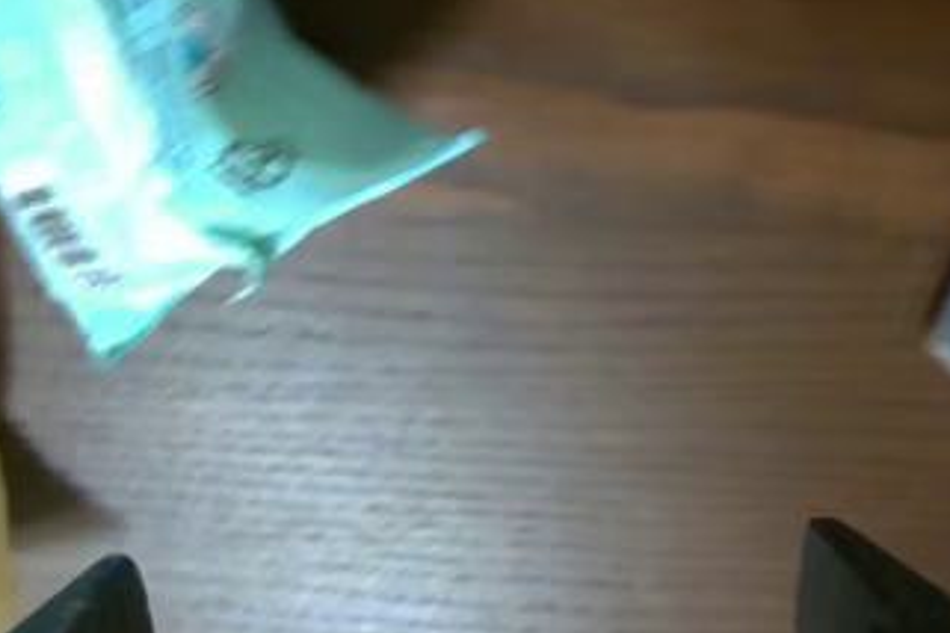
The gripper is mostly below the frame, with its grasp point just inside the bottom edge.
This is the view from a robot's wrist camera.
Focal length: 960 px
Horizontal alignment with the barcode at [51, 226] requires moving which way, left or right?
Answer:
Left.
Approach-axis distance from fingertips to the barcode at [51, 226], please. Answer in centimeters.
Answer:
6.4 centimeters.
